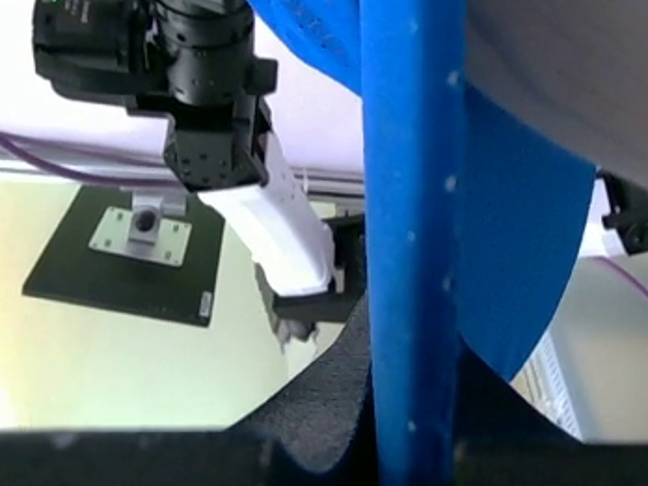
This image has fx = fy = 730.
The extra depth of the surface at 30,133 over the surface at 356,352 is 82.5 cm.
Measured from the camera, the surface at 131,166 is 93.5 cm away.
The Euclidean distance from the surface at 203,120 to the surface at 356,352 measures 39.4 cm.
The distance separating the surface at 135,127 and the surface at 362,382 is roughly 86.9 cm.
